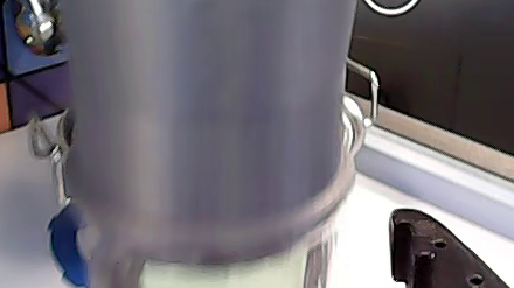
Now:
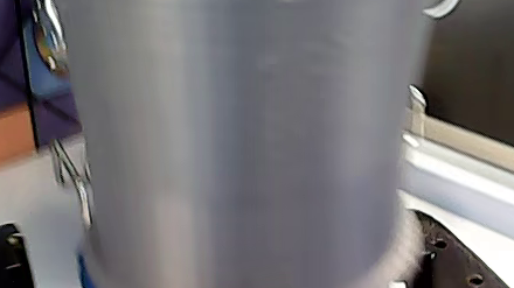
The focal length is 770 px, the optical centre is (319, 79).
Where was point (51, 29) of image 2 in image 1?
[30, 8]
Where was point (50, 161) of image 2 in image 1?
[25, 132]
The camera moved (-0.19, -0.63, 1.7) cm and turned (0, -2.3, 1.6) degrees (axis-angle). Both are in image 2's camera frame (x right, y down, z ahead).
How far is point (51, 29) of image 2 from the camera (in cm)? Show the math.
Same point in image 1: (30, 8)
Lens distortion: too large to triangulate
Depth by eye ≈ 27.5 cm
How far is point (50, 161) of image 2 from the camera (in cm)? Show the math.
Same point in image 1: (25, 132)
Lens distortion: too large to triangulate
Depth by eye ≈ 31.2 cm
